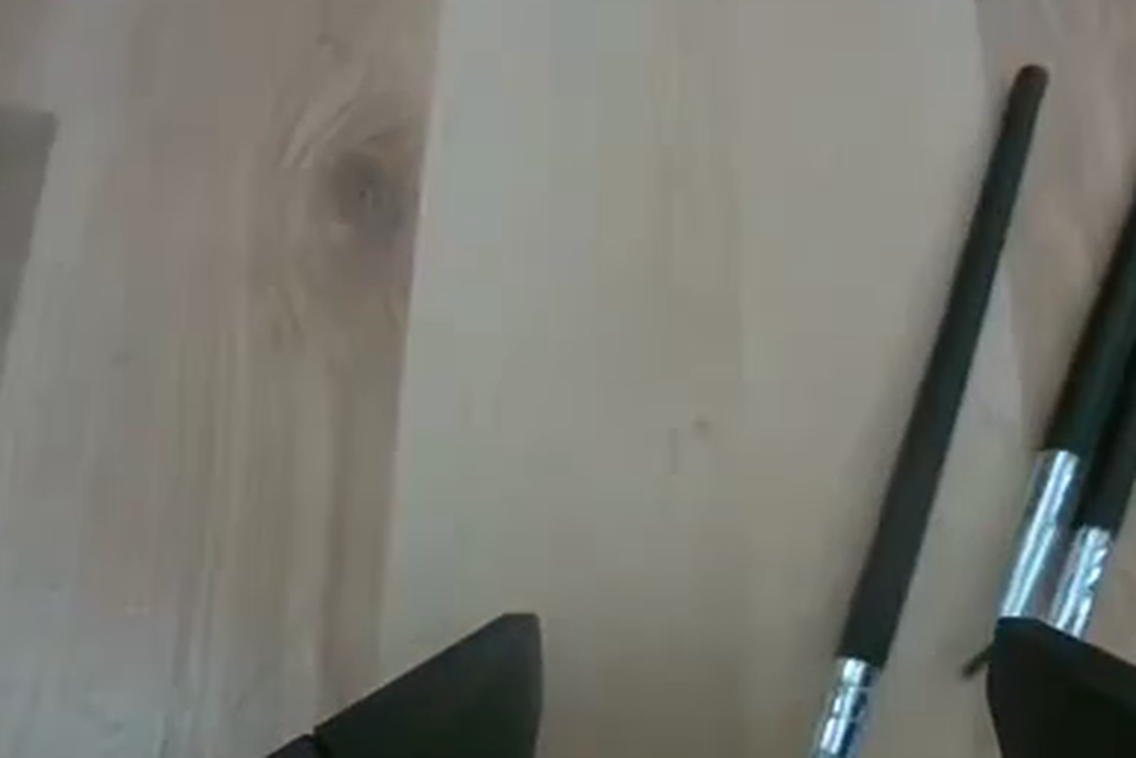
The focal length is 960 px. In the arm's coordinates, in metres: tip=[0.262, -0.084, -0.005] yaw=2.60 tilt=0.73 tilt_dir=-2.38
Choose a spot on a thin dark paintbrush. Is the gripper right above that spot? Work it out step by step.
Thin dark paintbrush: at (877, 603)
Spot straight below the gripper: (760, 676)
Error right in the picture ≈ 0.015 m
Error up in the picture ≈ 0.010 m
Picture right, in the arm's axes = (cos(yaw), sin(yaw)) = (cos(2.60), sin(2.60)) = (-0.857, 0.516)
Picture up, in the arm's axes = (-sin(yaw), cos(yaw)) = (-0.516, -0.857)
Move = error right × picture right + error up × picture up = 0.015 × (-0.857, 0.516) + 0.010 × (-0.516, -0.857) = (-0.018, -0.001) m
New position = tip + move = (0.262, -0.084) + (-0.018, -0.001) = (0.244, -0.085) m
Distance to move = √((-0.018)² + (-0.001)²) = 0.018 m
Lined up (within 0.02 m)? 0.018 < 0.02, so yes
